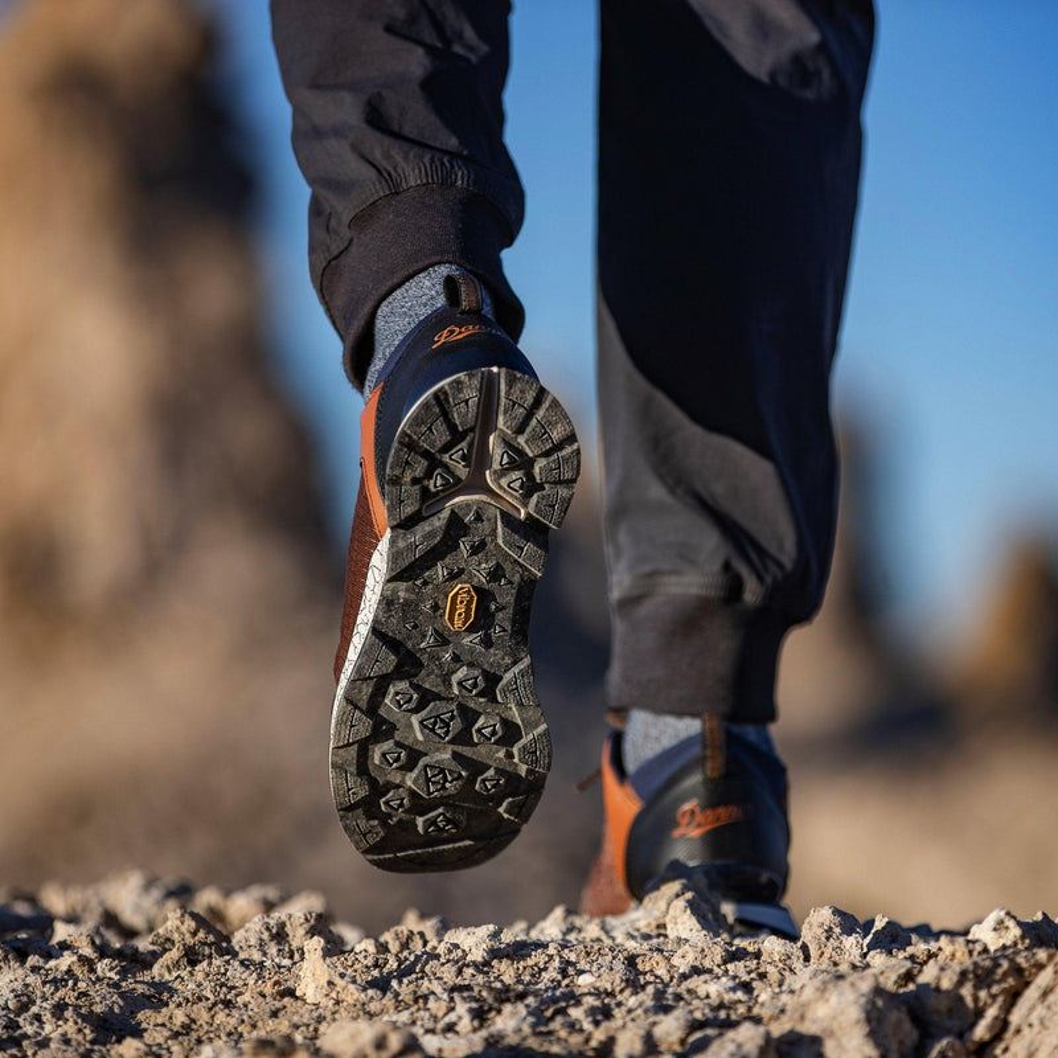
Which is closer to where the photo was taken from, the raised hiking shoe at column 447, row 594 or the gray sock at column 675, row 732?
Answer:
The raised hiking shoe.
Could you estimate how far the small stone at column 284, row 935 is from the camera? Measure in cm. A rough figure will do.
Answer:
~103 cm.
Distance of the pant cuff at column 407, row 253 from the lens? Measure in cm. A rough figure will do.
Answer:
~90 cm.
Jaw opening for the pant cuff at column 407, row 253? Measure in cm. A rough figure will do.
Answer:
~10 cm.
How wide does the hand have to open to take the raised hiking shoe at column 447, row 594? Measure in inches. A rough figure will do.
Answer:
~3 in.
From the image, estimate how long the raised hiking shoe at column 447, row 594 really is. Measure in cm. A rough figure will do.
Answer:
~29 cm.
